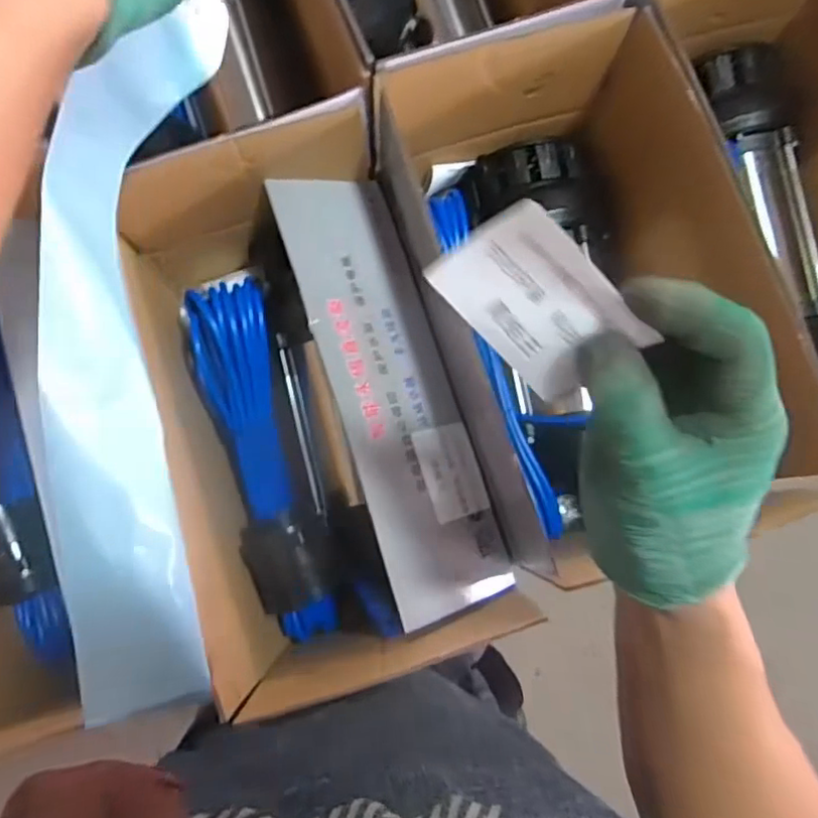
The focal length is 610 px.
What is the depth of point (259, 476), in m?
0.567
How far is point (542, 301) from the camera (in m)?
0.238
